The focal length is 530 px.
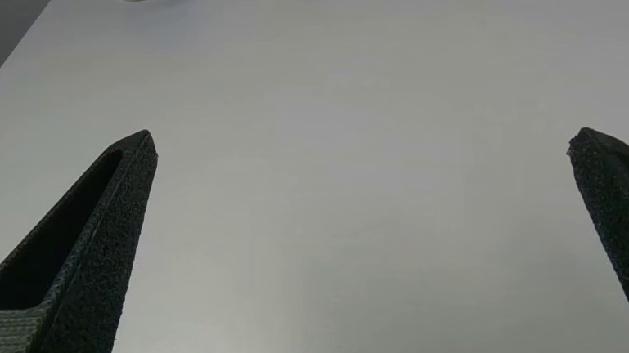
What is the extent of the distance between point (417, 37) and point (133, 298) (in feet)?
0.866

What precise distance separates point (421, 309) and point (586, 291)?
71 mm

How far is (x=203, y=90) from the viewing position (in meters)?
0.380

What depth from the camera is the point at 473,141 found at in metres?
0.299

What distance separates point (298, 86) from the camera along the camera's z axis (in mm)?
364

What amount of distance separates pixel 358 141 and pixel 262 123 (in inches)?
2.63

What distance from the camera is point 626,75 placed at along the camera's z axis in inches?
12.63

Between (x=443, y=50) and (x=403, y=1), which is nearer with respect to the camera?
(x=443, y=50)

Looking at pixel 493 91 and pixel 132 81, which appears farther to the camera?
pixel 132 81

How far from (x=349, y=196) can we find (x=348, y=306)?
0.066 metres

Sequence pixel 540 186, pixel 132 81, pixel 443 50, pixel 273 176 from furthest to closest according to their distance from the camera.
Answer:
pixel 132 81
pixel 443 50
pixel 273 176
pixel 540 186

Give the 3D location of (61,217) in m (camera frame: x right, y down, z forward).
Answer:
(-0.043, 0.007, 0.090)

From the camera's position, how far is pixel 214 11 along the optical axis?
0.471 metres

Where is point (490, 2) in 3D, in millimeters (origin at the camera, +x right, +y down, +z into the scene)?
(138, -137, 408)

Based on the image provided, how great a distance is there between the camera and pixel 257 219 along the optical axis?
28.3 centimetres

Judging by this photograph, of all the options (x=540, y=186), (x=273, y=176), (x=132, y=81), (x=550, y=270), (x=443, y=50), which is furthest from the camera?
(x=132, y=81)

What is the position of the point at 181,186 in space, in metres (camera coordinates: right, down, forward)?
(-0.078, 0.006, 0.312)

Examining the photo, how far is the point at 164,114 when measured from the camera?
1.198 feet

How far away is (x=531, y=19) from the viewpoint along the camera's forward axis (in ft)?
1.253

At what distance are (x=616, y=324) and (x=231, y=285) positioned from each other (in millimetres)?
169

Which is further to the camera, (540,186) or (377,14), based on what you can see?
(377,14)

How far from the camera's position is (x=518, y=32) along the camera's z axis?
372 millimetres
